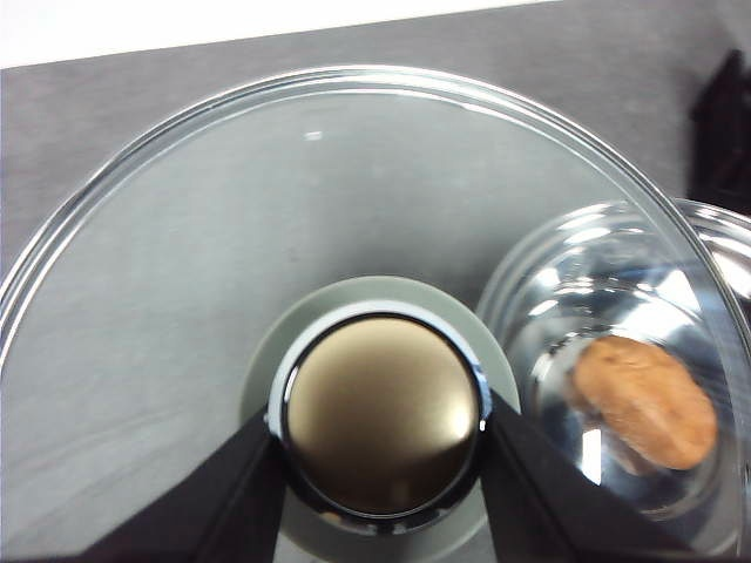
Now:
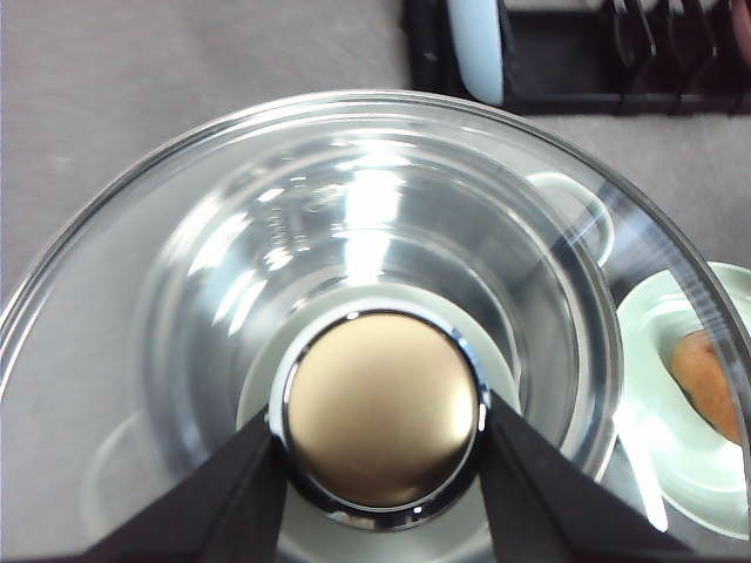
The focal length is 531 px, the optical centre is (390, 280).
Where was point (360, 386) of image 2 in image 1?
moved
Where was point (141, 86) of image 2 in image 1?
[452, 123]
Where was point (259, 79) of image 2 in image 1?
hidden
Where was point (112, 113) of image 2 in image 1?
[425, 140]
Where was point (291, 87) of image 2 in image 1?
hidden
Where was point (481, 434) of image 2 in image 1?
on the gripper
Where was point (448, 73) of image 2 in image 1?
[748, 169]
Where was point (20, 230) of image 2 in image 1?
[339, 214]
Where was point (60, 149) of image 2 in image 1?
[380, 159]
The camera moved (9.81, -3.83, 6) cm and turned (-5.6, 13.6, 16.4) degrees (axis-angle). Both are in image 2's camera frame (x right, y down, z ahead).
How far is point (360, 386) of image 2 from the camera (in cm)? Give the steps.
Match in image 1: it moved, so can't triangulate
Estimated depth ≈ 10.6 cm
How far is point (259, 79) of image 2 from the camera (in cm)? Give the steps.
Match in image 1: hidden, so can't triangulate
Estimated depth ≈ 48.7 cm
